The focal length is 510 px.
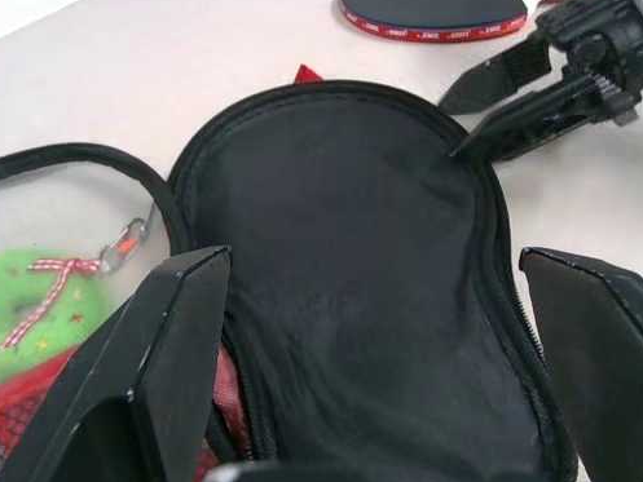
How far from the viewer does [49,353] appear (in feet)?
0.714

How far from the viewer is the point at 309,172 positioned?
0.278 meters

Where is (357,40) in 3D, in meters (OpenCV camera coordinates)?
(0.029, -0.159, 0.395)

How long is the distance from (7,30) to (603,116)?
48.9 centimetres

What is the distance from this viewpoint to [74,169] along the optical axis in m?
0.314

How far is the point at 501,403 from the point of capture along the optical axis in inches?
7.51

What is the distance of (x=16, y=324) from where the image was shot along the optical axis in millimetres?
230

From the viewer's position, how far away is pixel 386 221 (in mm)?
253

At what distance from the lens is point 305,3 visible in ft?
1.462

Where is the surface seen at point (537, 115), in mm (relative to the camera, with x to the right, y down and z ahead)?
(107, -62, 246)

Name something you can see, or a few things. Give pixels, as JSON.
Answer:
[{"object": "green ring-shaped toy", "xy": [12, 308]}]

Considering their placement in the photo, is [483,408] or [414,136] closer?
[483,408]

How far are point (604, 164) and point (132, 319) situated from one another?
278mm

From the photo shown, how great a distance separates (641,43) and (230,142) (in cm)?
21.3

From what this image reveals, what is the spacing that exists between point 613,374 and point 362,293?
0.158 meters

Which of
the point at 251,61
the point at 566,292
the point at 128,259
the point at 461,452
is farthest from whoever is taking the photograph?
the point at 251,61

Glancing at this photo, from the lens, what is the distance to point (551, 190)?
26.4 centimetres

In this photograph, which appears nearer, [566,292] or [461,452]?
[566,292]
